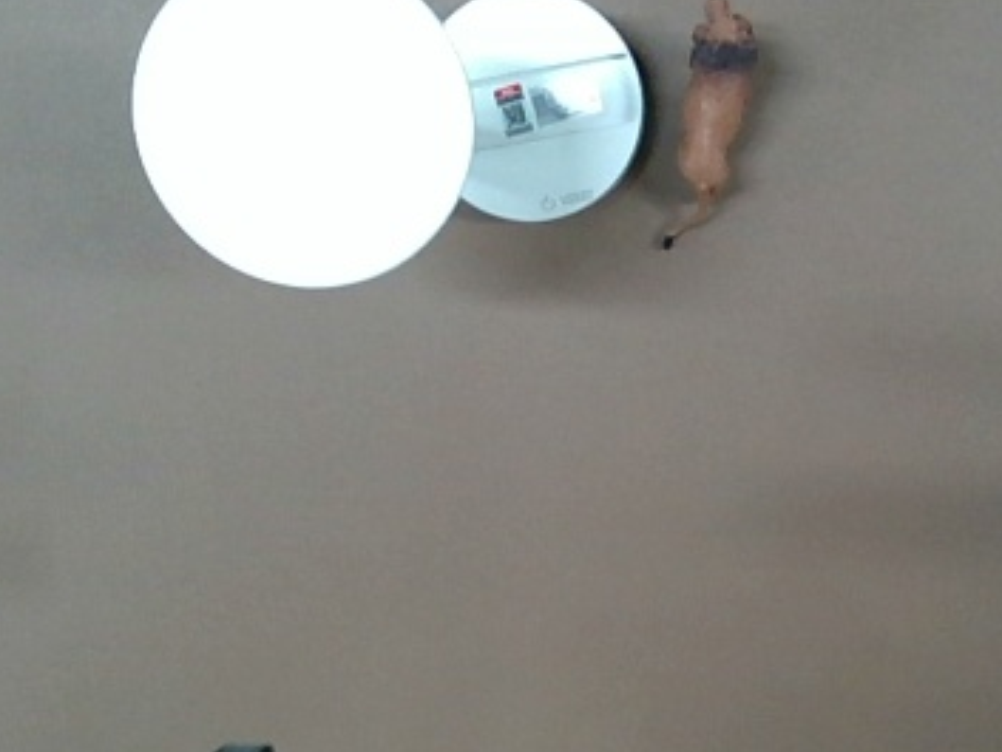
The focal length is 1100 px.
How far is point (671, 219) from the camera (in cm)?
61.0
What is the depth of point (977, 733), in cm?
67.3
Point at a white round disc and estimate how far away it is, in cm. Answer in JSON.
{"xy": [299, 83], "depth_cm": 38.1}
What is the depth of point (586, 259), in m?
0.616
